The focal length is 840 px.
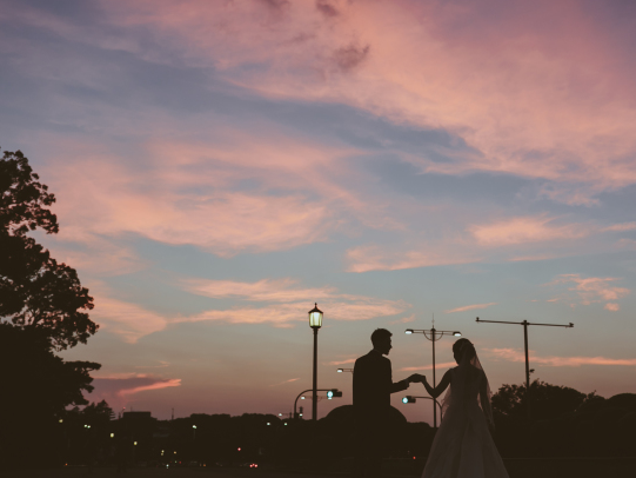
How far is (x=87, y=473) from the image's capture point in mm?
36504

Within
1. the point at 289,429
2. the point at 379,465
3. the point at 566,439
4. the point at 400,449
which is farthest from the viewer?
the point at 400,449

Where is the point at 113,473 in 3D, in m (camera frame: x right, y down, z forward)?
(-8.65, 9.94, 35.68)

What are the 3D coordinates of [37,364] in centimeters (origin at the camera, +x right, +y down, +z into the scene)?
(-1156, 516, 3489)

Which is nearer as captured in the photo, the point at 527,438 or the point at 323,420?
the point at 527,438

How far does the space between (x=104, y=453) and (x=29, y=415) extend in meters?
26.2

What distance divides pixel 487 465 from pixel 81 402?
34910mm

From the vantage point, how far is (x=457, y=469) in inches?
417

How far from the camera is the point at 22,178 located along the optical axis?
33193 millimetres

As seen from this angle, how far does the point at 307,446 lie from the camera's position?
179ft

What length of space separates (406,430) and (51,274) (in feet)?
149

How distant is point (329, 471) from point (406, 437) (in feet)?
131

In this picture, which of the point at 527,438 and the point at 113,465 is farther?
the point at 113,465

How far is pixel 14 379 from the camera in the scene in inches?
1340

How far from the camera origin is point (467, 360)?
11.7m

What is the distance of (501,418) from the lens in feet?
157

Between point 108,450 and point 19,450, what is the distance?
1160 cm

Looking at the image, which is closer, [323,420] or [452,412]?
[452,412]

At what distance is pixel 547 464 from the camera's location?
60.7 ft

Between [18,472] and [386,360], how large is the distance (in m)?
30.7

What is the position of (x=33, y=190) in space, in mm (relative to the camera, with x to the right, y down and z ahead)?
(-11228, -1922, 33583)

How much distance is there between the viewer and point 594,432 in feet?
110

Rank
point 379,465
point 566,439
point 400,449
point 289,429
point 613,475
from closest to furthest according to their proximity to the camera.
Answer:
point 379,465, point 613,475, point 566,439, point 289,429, point 400,449
